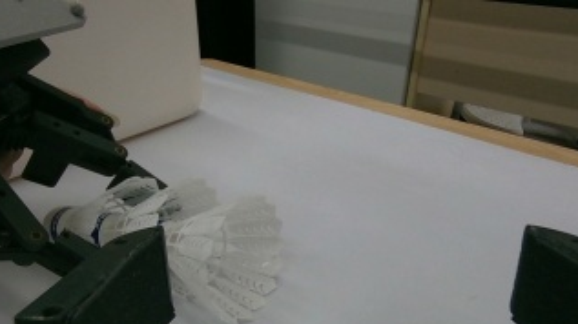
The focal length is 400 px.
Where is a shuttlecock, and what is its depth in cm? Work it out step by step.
Location: (228, 273)
Edges: (107, 191), (276, 276)
Apparent size = sqrt((276 - 107)^2 + (276 - 191)^2) = 189 px
Real size: about 10.3 cm
Distance from the camera = focal length * real size / apparent size = 400 * 10.3 / 189 = 21.8 cm
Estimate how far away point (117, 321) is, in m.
0.073
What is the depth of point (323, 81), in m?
1.670
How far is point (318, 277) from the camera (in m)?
0.229
